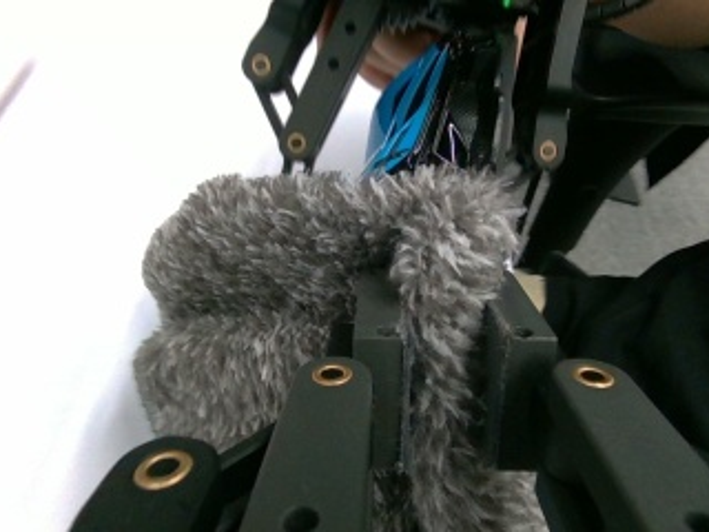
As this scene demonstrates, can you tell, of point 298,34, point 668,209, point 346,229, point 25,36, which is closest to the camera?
point 346,229

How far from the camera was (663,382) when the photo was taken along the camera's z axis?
1.011ft

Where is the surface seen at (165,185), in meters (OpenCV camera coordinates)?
(-0.098, -0.042, 0.259)

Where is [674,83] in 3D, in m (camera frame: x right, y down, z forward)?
(0.265, -0.151, 0.376)

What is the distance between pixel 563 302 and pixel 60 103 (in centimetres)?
38.3

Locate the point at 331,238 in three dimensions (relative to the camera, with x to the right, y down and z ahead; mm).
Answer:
(-5, -6, 114)

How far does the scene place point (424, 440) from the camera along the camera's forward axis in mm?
87

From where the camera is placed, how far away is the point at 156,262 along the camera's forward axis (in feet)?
0.48

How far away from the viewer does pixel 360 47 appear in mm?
130

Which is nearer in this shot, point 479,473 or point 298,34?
point 479,473

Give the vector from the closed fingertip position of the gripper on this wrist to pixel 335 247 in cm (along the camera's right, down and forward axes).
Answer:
(-2.2, -1.2, 0.2)

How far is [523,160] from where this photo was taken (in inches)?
5.39

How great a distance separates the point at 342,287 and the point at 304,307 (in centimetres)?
1.4

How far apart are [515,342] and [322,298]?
2.32 inches

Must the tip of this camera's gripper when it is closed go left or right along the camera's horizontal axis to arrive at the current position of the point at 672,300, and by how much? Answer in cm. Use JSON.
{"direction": "right", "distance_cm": 22.3}

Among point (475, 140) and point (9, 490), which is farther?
point (9, 490)

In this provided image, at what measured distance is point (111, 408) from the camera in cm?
19.7

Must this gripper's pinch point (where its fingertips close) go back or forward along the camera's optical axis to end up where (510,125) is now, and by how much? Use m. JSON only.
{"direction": "forward", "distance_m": 0.024}

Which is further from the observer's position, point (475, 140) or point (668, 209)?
point (668, 209)

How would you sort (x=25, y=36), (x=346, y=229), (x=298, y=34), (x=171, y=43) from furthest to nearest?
(x=171, y=43) → (x=25, y=36) → (x=298, y=34) → (x=346, y=229)

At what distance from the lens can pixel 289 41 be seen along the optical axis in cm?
13.2

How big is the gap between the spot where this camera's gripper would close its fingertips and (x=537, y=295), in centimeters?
32.6

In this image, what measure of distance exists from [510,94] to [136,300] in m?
0.18

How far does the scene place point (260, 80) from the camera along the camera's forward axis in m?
0.13

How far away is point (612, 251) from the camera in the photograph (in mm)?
1227

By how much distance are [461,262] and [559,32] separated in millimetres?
78

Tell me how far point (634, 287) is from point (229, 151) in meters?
0.34
